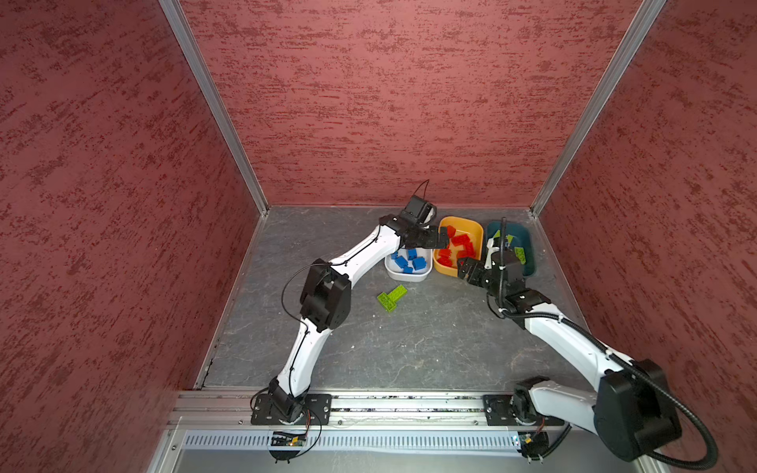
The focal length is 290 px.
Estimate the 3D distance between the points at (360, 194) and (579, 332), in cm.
91.5
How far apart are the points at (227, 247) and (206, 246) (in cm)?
11.9
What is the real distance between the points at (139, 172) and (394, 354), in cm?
79.4
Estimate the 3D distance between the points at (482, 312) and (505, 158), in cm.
57.8
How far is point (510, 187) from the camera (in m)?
1.19
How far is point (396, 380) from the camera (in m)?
0.80
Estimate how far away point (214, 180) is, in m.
0.93
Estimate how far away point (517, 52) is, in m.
0.80
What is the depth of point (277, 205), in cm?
125.1
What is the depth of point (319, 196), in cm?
123.5
